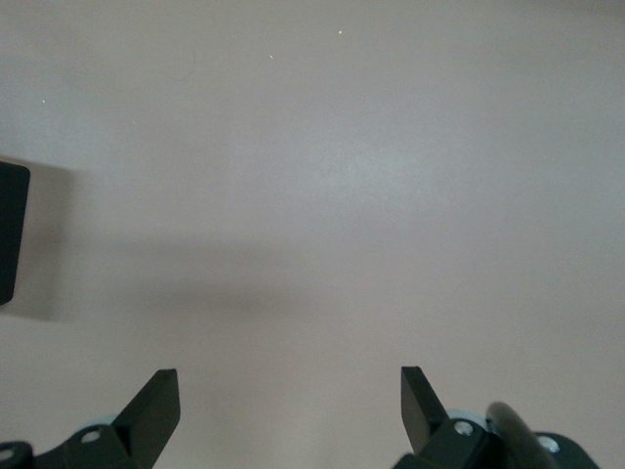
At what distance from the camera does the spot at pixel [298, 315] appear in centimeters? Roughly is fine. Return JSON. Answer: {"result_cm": 63}
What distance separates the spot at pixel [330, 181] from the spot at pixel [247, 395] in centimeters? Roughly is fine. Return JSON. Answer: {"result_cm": 39}
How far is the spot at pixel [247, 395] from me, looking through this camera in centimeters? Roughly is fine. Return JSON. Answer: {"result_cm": 64}
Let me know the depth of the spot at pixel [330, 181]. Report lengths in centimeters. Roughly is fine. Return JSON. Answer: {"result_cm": 61}
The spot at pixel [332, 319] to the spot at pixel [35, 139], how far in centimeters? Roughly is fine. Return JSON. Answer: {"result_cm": 56}
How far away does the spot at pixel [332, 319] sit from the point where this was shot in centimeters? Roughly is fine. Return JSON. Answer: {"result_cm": 63}
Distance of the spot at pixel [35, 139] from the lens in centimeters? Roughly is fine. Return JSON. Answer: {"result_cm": 59}
